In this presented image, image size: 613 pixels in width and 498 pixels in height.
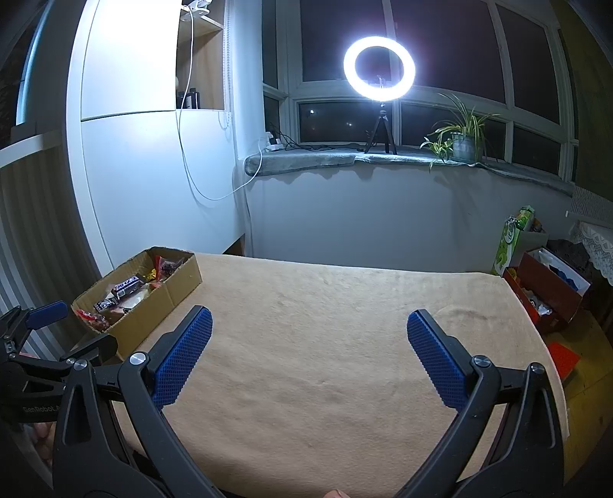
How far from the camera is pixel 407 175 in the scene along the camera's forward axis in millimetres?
764

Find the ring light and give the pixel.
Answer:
(379, 68)

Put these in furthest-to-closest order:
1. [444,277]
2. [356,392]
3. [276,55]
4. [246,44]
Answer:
1. [276,55]
2. [246,44]
3. [444,277]
4. [356,392]

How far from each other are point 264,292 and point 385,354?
0.791 ft

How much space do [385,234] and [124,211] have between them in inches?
33.25

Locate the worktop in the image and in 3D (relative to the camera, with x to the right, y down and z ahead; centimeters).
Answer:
[326,345], at (2.5, 14.4, 30.8)

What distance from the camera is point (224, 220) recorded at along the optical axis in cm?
85.7

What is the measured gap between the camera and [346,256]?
3.088 ft

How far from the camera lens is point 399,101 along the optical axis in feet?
4.149

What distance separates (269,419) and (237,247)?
88.1cm

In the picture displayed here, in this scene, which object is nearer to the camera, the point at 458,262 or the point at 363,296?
the point at 363,296

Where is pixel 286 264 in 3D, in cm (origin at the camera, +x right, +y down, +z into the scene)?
(-4.7, 4.9, 51.0)

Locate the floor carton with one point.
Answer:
(512, 241)

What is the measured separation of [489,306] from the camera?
325mm

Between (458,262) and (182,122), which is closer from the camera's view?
(182,122)

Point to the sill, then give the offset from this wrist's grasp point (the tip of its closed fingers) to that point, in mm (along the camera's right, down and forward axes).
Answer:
(303, 161), offset (-20, -334, 706)

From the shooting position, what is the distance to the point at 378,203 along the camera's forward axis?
0.829 meters

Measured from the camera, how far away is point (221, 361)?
0.279 metres

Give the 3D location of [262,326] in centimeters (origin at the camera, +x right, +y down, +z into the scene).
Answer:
(-7.1, 13.2, 34.6)

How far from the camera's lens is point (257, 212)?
96.1 centimetres

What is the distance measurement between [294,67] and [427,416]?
178.9 cm
